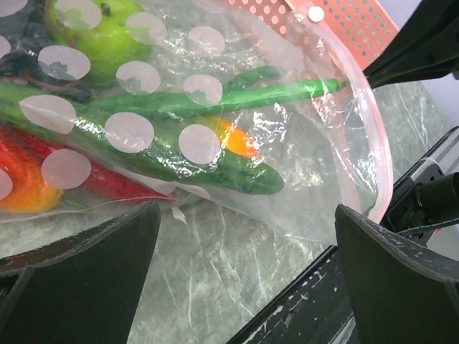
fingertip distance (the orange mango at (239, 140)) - 8.6 centimetres
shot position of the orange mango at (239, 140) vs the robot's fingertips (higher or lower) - Higher
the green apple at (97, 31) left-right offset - Left by 10.3 centimetres
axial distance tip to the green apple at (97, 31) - 12.0 centimetres
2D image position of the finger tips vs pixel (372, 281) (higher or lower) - Higher
